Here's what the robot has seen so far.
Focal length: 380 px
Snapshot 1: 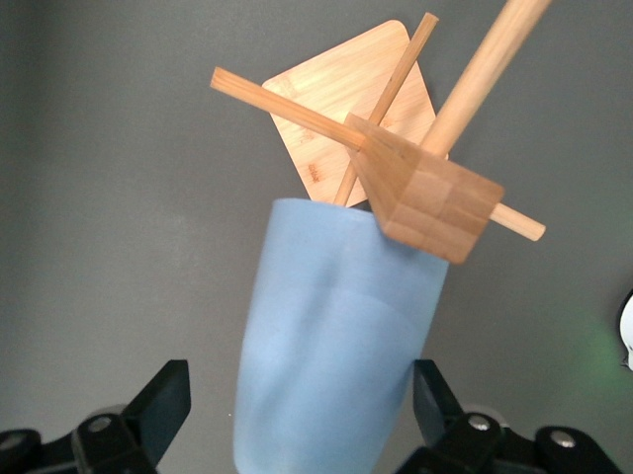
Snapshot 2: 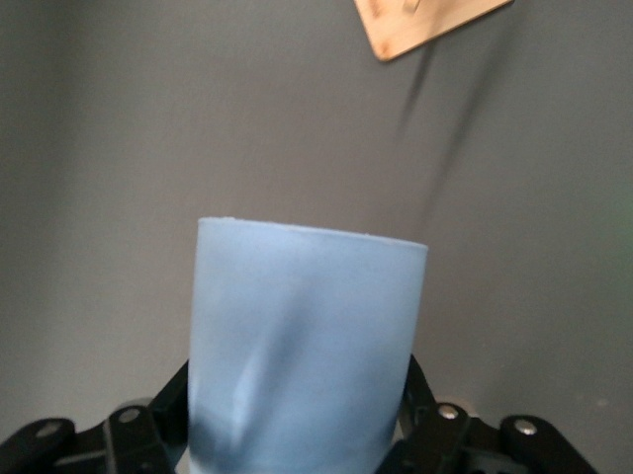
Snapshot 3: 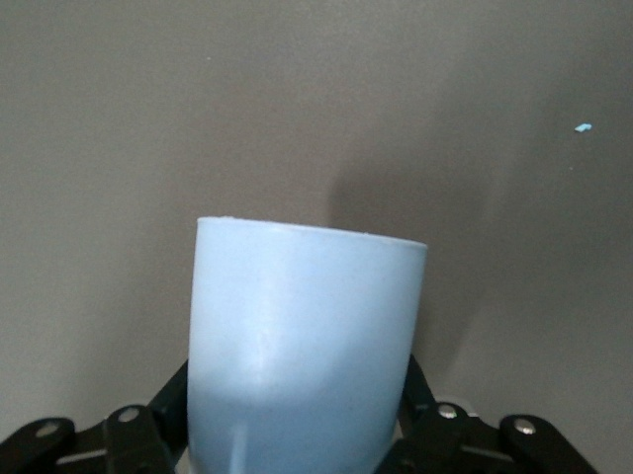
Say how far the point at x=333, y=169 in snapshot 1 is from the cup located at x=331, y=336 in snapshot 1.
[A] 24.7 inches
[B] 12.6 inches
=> [B]
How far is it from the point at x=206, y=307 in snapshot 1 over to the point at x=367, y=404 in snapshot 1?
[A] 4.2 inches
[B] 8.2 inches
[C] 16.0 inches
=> [C]
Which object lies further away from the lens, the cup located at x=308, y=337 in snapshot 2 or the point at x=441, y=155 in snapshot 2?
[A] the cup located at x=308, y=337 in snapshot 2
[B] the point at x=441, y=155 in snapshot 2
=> [B]
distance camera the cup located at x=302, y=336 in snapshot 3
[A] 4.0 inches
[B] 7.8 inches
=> [A]
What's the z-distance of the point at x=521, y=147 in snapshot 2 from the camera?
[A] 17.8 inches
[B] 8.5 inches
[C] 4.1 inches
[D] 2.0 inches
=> [A]
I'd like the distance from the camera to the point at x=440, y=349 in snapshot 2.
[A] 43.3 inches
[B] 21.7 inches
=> [B]
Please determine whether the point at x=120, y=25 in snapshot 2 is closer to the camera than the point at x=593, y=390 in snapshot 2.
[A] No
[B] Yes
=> [B]
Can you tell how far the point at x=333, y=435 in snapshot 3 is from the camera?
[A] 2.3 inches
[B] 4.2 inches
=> [B]
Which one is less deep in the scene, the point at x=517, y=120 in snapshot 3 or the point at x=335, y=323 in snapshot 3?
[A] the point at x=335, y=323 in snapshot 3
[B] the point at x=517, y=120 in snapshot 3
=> [A]
